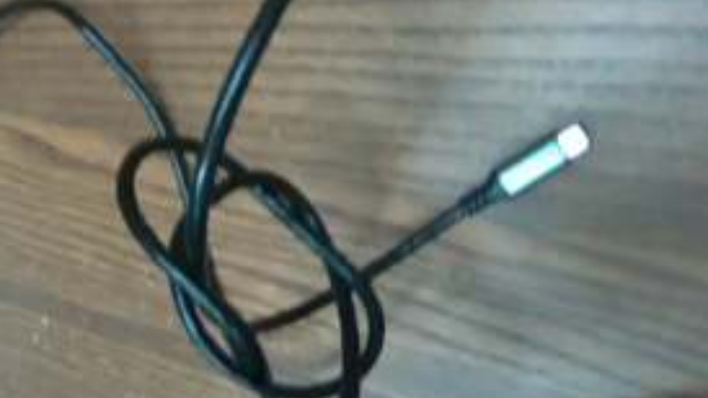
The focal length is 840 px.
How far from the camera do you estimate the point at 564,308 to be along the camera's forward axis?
265mm

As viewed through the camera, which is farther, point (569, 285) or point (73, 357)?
point (73, 357)

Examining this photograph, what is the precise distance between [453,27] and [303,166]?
0.225 ft

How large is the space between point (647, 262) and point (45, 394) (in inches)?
9.96

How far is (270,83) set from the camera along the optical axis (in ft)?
0.961

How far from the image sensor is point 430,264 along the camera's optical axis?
28.0 cm

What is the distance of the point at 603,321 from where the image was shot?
0.857 ft

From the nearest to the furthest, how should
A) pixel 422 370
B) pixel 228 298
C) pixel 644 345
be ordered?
pixel 644 345 < pixel 422 370 < pixel 228 298

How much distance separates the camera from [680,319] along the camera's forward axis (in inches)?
9.95

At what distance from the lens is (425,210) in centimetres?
27.8

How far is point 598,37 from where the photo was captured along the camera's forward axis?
25.1cm

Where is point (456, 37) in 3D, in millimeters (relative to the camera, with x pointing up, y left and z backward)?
(49, -31, -266)

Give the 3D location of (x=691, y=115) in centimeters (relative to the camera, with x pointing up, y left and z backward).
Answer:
(2.3, -9.5, -24.5)

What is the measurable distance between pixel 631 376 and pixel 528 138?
0.080 meters

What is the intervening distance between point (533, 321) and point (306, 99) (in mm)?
105

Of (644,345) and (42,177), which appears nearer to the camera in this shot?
(644,345)

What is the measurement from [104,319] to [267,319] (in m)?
0.077

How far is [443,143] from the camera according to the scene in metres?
0.273

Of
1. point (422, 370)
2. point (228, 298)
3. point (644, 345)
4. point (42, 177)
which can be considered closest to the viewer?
point (644, 345)

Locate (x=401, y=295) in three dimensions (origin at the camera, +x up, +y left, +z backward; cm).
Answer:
(-3.3, -1.6, -28.5)

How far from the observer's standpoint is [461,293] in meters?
0.277

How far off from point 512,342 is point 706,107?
9.1 centimetres
